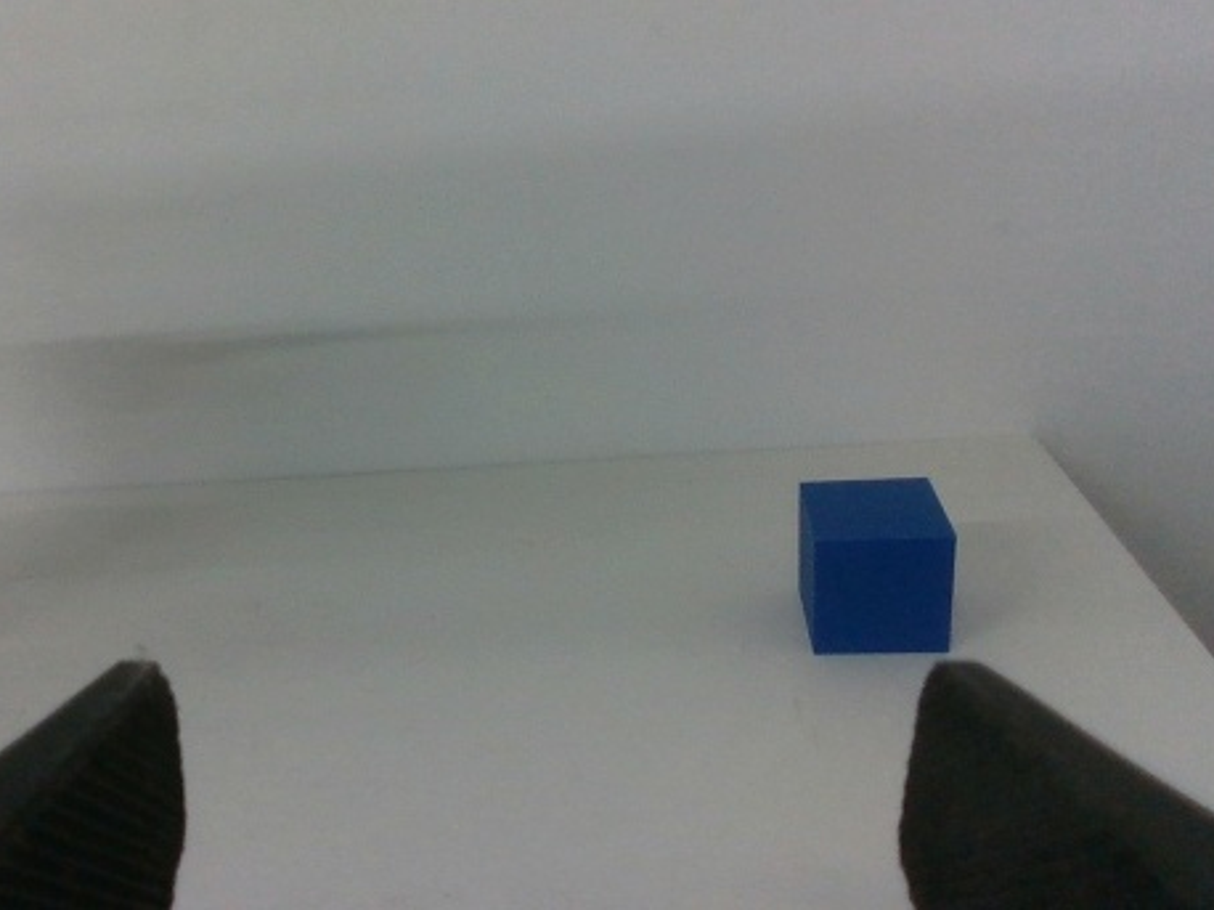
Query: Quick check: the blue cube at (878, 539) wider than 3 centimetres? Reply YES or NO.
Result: YES
